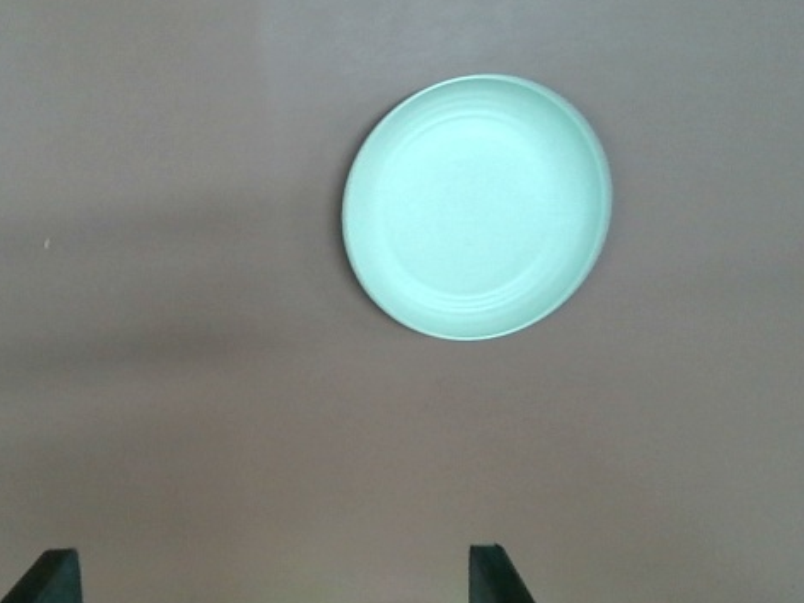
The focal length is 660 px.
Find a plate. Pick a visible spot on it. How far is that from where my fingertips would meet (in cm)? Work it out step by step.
Where the fingertips would meet: at (275, 557), depth: about 16.4 cm
Plate: at (476, 203), depth: about 57.3 cm
Forward = object depth - fingertip depth = 57.3 - 16.4 = 40.9 cm
Right of the fingertips: about 14.7 cm
Down from the fingertips: about -15.9 cm
Distance = sqrt(forward^2 + right^2 + down^2) = sqrt(40.9^2 + 14.7^2 + (-15.9)^2) = 46.3 cm
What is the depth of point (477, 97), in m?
0.54
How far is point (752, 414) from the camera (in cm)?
64.3
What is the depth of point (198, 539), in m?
0.68
